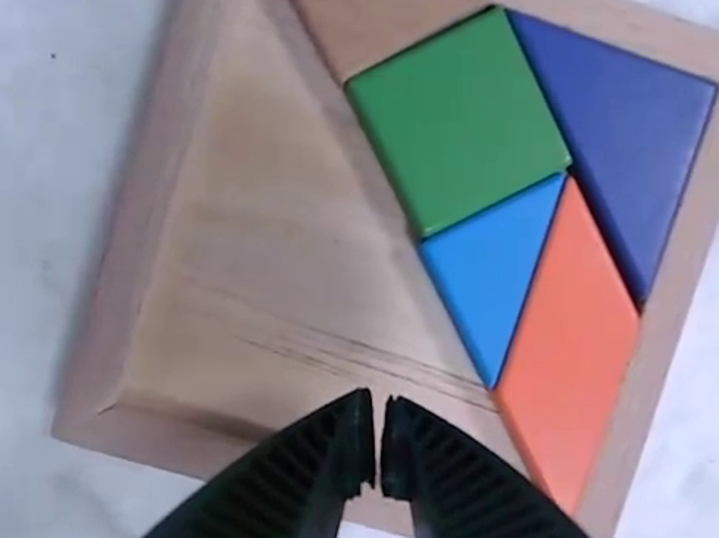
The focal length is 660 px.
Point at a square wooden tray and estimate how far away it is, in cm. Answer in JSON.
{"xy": [215, 327], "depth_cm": 14.0}
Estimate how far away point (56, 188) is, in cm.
13.8
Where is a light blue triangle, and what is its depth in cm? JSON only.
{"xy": [493, 266], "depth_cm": 13.5}
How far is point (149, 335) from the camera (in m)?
0.139
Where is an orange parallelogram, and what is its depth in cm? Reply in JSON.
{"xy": [566, 356], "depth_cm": 13.8}
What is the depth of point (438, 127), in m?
0.133
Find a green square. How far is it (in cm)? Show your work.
Position in the image: (456, 121)
Opposite edges: (421, 43), (500, 202)
Size in the image = sqrt((500 - 421)^2 + (202 - 43)^2) = 178 px
Real size ≈ 3.5 cm
Depth = focal length * real size / size in the image = 660 * 3.5 / 178 = 13.0 cm
